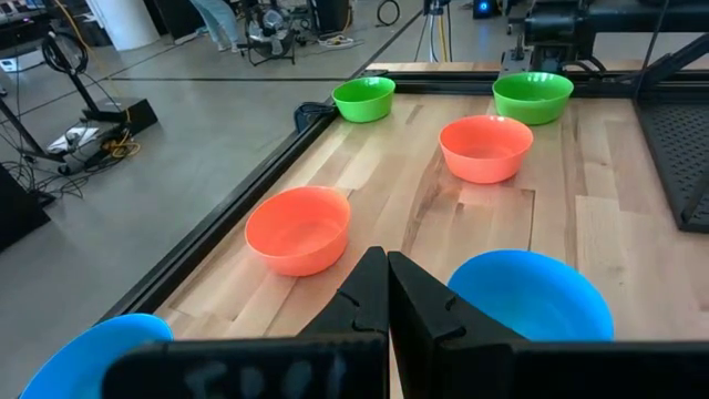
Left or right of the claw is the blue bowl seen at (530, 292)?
Right
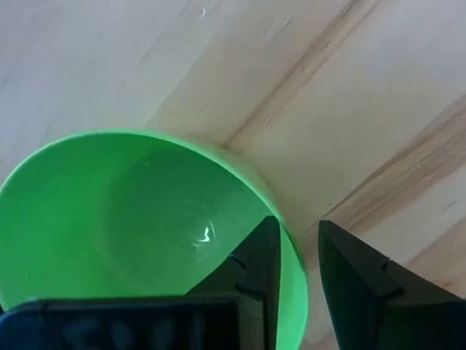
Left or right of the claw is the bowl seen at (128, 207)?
Left
